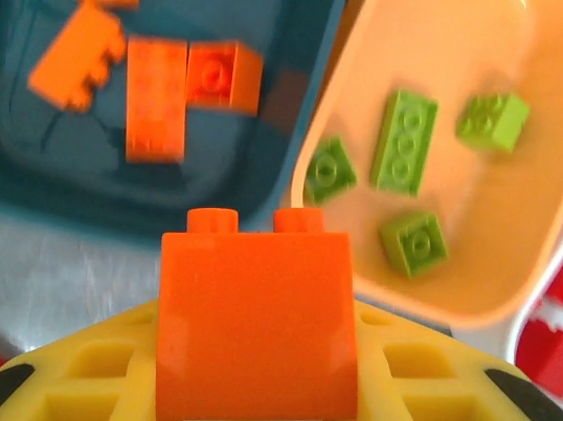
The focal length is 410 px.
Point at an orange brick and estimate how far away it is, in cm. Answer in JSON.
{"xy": [157, 61], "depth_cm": 22.2}
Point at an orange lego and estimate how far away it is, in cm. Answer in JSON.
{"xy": [257, 337], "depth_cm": 6.3}
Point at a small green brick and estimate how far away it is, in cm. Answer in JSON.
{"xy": [399, 160], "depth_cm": 26.2}
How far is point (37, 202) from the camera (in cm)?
18.0
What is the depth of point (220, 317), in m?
0.064
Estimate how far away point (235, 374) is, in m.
0.061
